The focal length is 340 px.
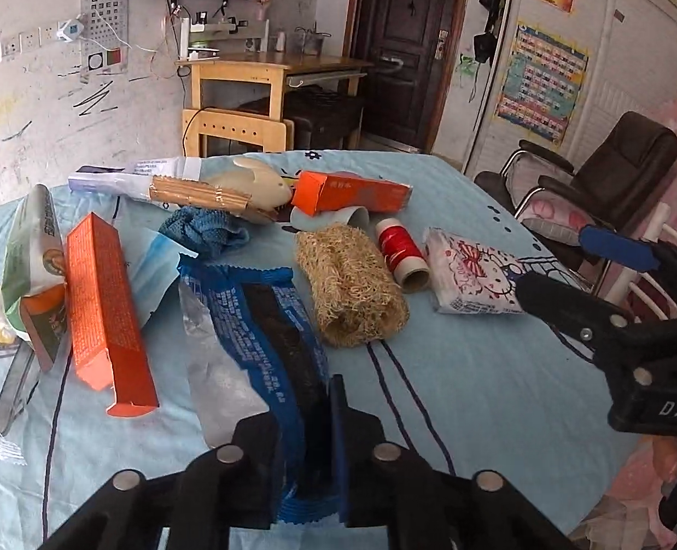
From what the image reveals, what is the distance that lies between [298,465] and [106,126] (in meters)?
1.619

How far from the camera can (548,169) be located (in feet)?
4.190

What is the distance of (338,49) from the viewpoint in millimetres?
2339

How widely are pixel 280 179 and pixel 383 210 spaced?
0.266 ft

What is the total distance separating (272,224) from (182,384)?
134 millimetres

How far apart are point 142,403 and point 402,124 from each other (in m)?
2.888

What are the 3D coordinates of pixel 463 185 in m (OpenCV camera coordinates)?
(0.144, -0.105, 0.361)

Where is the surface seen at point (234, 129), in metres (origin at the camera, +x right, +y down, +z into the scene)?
(-0.484, -0.717, 1.468)

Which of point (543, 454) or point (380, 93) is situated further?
point (380, 93)

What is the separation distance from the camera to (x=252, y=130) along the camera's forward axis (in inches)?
56.69

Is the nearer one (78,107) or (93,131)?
(78,107)

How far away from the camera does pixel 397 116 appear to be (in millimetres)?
2579

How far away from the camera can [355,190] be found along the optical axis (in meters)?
0.214

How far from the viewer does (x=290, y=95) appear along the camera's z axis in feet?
5.626

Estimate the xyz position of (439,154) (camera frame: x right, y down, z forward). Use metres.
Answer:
(0.850, -1.006, 2.586)

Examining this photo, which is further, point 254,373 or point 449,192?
point 449,192

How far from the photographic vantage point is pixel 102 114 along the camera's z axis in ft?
3.529

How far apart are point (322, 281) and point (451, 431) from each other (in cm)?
9.4

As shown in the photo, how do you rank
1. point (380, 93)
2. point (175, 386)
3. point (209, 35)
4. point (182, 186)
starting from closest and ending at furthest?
1. point (175, 386)
2. point (182, 186)
3. point (209, 35)
4. point (380, 93)

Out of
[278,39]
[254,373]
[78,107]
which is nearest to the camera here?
[254,373]

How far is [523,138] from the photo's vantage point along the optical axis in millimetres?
1762

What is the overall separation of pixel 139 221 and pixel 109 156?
143.2 centimetres

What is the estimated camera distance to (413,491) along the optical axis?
6.1 cm
